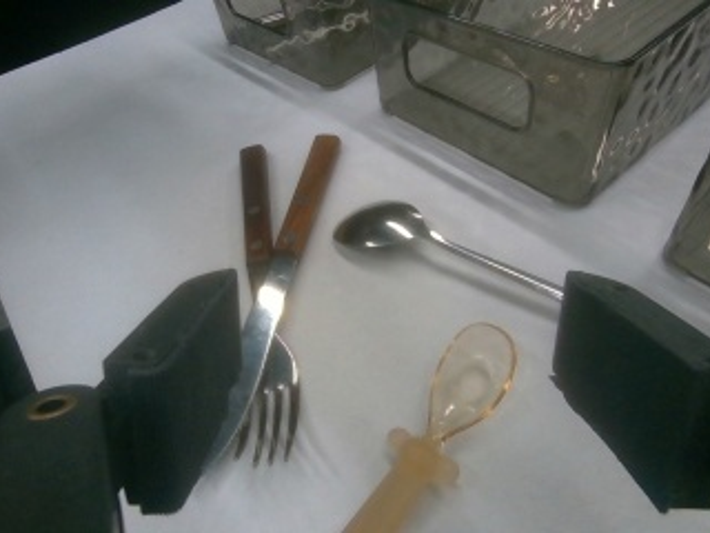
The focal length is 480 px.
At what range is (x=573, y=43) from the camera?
0.338 meters

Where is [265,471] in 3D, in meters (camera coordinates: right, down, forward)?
(-0.033, 0.076, 0.179)

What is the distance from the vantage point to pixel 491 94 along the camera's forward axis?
0.266 meters

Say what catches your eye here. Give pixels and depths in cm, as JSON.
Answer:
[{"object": "amber plastic spoon", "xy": [467, 371], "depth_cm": 19.3}, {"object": "wood-handled knife", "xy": [296, 238], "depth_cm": 23.9}, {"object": "wood-handled fork", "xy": [267, 411], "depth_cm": 19.1}]

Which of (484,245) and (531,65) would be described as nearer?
(531,65)

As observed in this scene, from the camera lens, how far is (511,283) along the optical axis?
0.714 ft

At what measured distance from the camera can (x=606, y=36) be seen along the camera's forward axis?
33.9cm

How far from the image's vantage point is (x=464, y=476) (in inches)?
6.61

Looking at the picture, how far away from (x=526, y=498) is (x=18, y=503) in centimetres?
15.4

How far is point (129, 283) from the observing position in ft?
0.825

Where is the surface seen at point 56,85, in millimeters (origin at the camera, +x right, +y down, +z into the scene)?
(-257, -156, 412)

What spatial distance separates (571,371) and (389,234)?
0.149m

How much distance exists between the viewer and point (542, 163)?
0.771 feet

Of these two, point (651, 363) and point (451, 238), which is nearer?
point (651, 363)

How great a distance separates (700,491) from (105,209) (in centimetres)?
31.0

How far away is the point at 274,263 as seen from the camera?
0.766ft

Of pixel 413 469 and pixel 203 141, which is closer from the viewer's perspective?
pixel 413 469

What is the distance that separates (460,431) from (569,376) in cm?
9.2
